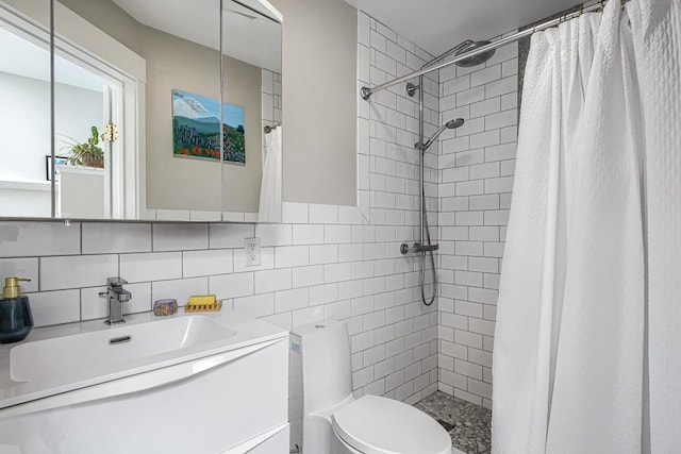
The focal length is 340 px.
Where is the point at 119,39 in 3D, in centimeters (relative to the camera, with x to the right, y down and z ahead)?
(-70, -59, 107)

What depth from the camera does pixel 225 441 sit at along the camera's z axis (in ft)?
3.05

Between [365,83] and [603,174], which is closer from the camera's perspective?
[603,174]

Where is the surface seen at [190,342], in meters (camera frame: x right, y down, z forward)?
(-0.50, 0.39, 1.13)

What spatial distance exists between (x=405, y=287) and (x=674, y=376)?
4.66 ft

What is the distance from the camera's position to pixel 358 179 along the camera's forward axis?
2.02 metres

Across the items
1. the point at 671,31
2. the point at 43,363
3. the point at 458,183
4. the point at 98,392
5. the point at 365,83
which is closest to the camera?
the point at 98,392

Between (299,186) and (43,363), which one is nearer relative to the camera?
(43,363)

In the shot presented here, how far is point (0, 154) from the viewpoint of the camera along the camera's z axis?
87 cm

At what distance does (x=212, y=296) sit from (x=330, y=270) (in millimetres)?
720

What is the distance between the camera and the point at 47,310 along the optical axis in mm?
1022

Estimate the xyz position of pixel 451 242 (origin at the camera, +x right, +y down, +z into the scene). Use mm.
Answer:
(835, 120, 2539)

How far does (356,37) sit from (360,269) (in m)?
1.38

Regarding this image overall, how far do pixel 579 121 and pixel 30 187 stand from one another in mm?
1757

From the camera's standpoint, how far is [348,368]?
5.52 feet

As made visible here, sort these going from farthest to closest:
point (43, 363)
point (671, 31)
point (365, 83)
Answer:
point (365, 83) > point (671, 31) > point (43, 363)

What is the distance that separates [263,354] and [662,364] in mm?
1234

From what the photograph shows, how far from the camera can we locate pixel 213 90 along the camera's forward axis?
130cm

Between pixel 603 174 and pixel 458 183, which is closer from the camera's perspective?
pixel 603 174

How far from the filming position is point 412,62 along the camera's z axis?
240 centimetres

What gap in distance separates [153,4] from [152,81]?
26 centimetres

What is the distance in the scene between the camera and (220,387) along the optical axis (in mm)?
917

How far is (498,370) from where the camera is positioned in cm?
139
